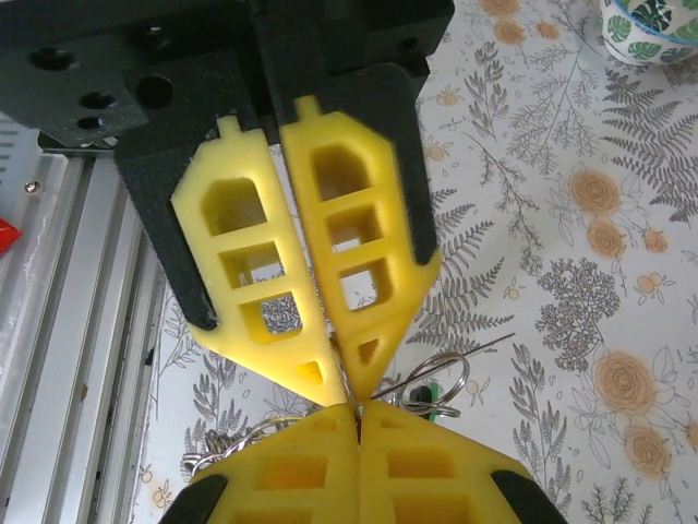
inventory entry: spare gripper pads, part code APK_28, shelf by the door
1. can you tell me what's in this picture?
yellow gripper fingers on black mounts meet another yellow pair around some metal rings and wire, above a floral-patterned cloth with metal rails on the left.
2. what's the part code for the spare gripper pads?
APK_28
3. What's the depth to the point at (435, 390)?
10.6 inches or so.
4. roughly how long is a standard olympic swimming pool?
it's 50 metres long.
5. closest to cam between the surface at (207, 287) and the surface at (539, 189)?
The surface at (207, 287) is nearer the lens.
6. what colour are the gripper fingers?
they're yellow.
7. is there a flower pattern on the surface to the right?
yes, it has flowers and leafy plants printed on it.
